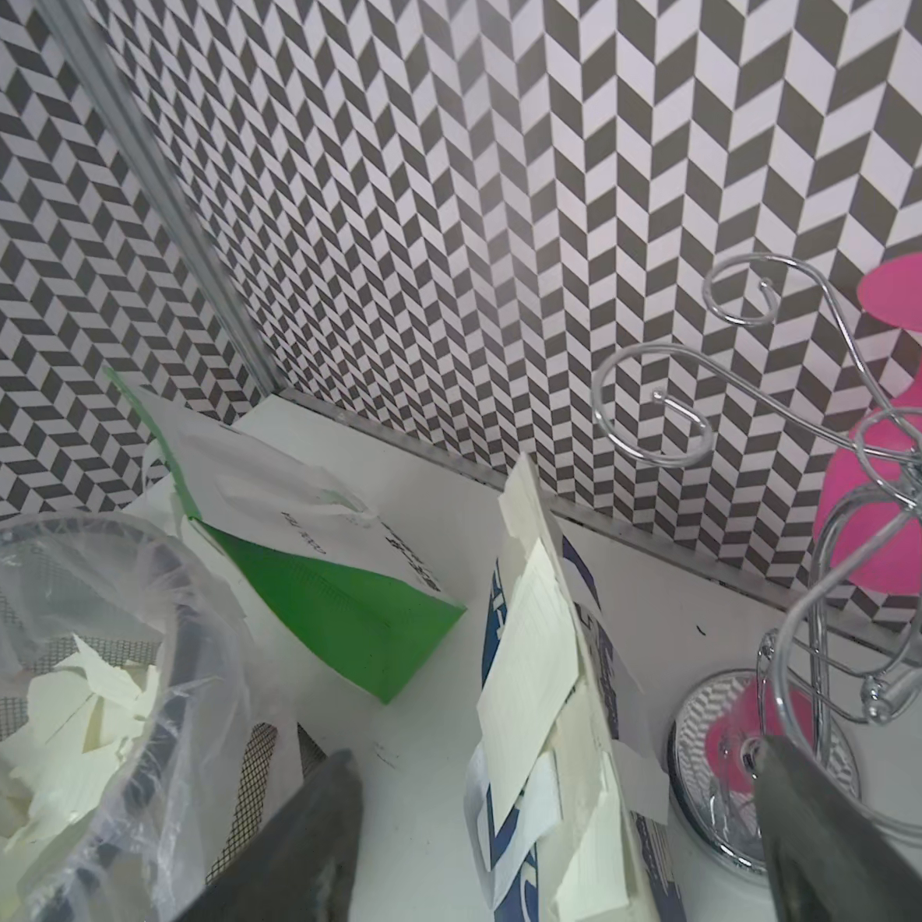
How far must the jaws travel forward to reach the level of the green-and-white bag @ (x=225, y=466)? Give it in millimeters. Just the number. 259
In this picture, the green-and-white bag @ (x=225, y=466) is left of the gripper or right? left
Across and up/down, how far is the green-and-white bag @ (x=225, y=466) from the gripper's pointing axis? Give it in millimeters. 205 left and 70 down
